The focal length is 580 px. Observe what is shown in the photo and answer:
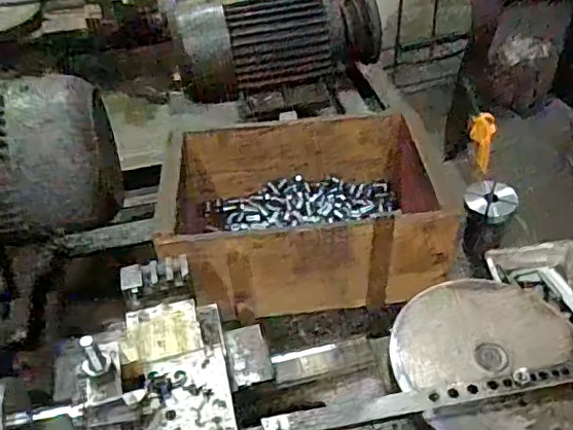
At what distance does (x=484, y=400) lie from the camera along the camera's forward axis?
0.50 metres

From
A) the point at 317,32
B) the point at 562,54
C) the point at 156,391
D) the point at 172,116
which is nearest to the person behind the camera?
the point at 156,391

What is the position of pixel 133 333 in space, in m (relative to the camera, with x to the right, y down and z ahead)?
(-0.150, 0.116, 0.569)

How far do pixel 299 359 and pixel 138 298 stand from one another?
0.17 m

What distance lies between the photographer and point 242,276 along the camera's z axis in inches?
27.42

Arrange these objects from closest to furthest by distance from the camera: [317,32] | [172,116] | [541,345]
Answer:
1. [541,345]
2. [317,32]
3. [172,116]

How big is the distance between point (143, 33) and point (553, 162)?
1.52m

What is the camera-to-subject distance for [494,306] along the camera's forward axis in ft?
1.90

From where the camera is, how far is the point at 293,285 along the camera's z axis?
720 millimetres

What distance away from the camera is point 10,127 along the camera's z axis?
643mm

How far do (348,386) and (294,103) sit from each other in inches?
23.99

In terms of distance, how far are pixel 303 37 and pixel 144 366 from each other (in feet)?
2.34

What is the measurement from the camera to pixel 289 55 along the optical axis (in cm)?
103.5

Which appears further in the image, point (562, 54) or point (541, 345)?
point (562, 54)

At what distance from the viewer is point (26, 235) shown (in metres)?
0.67

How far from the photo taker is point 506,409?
19.73 inches

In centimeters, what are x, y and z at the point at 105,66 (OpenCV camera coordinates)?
(-36.7, -30.2, 118.5)

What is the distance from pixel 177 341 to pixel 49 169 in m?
0.25

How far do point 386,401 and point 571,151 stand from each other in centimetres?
176.6

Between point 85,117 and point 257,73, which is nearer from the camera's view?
point 85,117

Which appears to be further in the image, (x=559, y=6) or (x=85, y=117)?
(x=559, y=6)

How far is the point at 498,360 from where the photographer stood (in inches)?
21.25

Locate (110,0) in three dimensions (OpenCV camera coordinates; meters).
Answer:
(-0.355, -0.433, 1.178)
